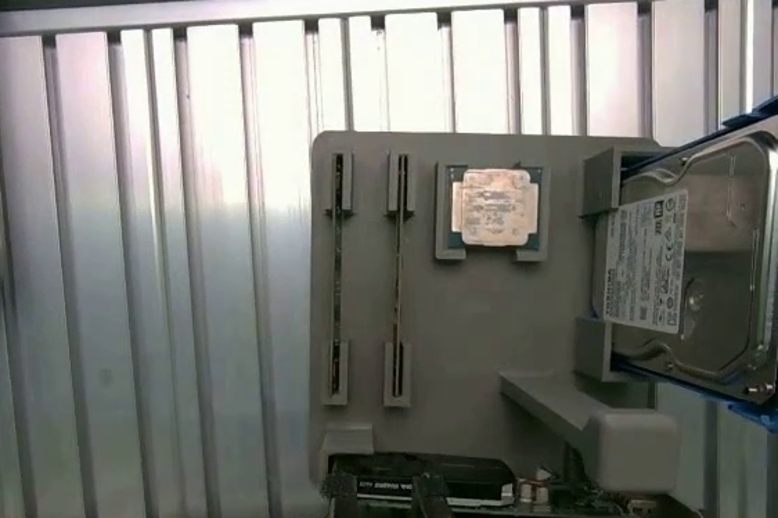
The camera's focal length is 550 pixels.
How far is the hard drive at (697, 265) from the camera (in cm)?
23.2
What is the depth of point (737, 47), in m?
0.325
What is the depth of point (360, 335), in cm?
32.9
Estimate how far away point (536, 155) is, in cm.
32.2
